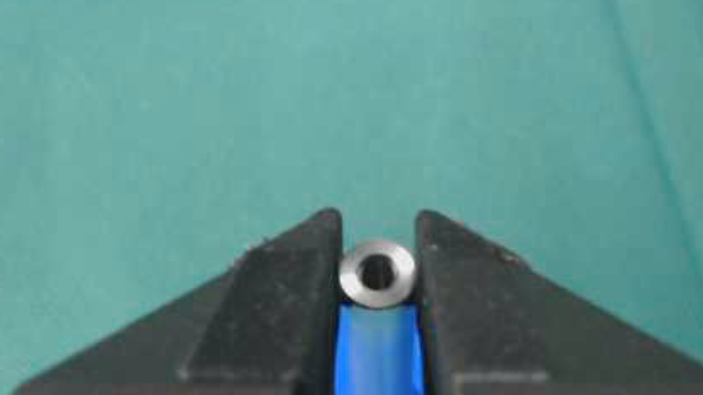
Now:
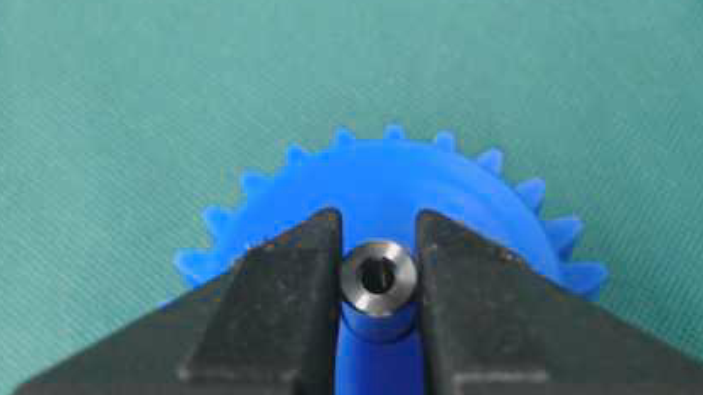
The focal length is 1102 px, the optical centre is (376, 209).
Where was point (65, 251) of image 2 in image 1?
hidden
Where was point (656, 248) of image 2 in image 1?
hidden
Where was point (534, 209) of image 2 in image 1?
hidden
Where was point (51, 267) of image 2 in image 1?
hidden
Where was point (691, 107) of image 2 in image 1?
[644, 248]
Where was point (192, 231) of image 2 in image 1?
hidden
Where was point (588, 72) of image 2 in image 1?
[555, 215]
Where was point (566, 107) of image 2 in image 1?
[536, 246]
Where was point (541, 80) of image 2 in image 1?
[514, 222]
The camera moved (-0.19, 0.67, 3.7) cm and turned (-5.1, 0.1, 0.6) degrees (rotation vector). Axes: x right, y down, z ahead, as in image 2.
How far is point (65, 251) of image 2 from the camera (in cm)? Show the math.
Same point in image 1: hidden, so can't triangulate
Estimated depth: about 22.8 cm
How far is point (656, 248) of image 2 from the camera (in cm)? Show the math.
Same point in image 1: hidden, so can't triangulate
Estimated depth: about 22.5 cm
